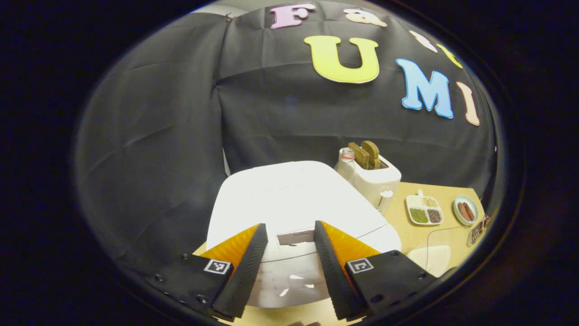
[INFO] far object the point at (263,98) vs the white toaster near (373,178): The point at (263,98)
